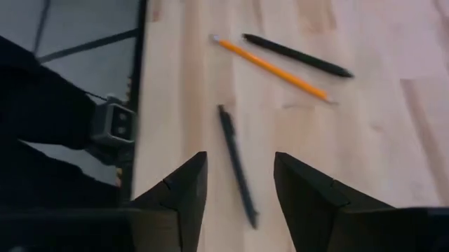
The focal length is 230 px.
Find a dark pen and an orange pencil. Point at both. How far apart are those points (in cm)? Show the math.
Dark pen: pixel (225, 116), depth ≈ 27.9 cm
Orange pencil: pixel (318, 93), depth ≈ 25.4 cm
Gap across the image ≈ 10.7 cm
Depth gap = 27.9 − 25.4 = 2.5 cm
Straight-line distance = √(gap across the image² + depth gap²) = √(10.7² + 2.5²) = 11.0 cm
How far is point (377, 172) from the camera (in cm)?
21.7
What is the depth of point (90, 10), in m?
1.814
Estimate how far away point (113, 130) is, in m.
0.270
